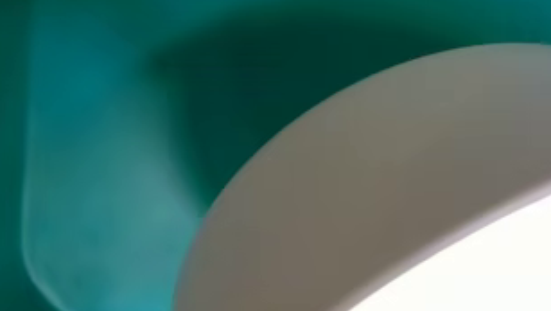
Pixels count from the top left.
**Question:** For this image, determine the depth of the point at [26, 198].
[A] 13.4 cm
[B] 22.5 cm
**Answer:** A

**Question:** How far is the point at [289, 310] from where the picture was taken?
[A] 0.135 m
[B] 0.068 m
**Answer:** B

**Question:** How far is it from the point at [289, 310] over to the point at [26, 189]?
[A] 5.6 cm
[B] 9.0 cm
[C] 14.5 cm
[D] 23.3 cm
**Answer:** B

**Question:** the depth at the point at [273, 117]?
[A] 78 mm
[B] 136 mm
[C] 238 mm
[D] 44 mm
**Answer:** B

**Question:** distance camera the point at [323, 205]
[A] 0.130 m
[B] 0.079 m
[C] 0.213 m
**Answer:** B

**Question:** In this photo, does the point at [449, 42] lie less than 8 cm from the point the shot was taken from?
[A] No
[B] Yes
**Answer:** A

